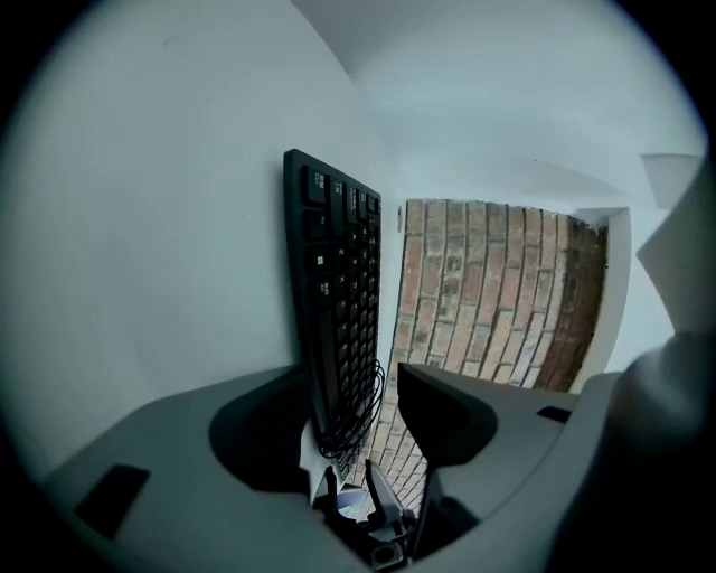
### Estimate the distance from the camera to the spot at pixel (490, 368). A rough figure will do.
40 centimeters

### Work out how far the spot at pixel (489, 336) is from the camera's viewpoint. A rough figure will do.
40 centimeters

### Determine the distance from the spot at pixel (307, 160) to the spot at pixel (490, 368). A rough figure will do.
63 centimeters

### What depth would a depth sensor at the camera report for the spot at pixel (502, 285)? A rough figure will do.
37 centimeters

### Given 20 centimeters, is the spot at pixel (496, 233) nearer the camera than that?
No

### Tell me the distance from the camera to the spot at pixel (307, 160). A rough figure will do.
8 centimeters

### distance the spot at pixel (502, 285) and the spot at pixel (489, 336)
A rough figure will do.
15 centimeters

